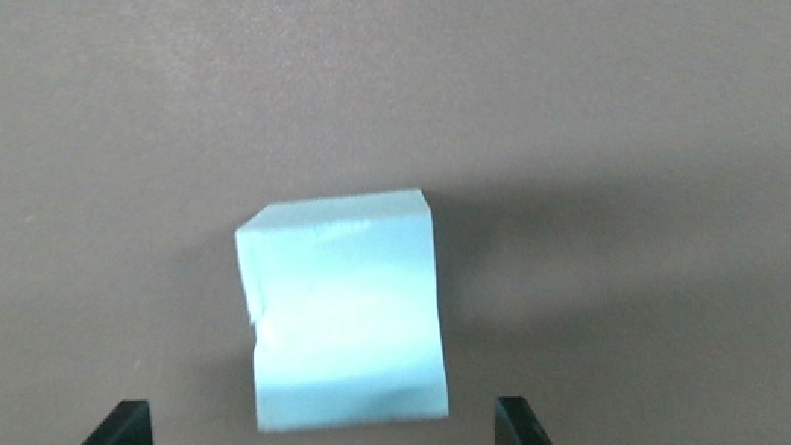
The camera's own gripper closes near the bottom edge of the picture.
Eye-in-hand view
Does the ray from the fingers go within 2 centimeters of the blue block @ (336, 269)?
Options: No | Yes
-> No
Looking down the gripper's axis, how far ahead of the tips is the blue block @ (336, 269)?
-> 9 millimeters
